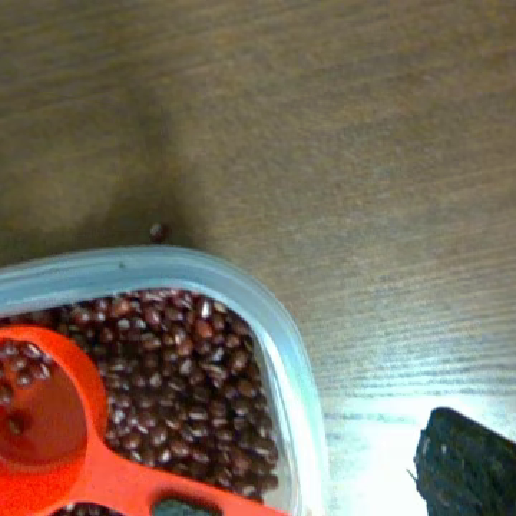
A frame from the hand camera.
Operator: Do you need to move left to be aligned with the orange scoop?
Robot: Yes.
Operator: What forward advance puts the fingertips level with the orange scoop? Answer in a sentence.
Robot: To be level with the orange scoop, the gripper must still advance 3.6 cm.
Operator: wrist view, fingers at the orange scoop, up or down? Answer in a sentence.
Robot: In the camera picture, the jaws need to travel toward the orange scoop by going down.
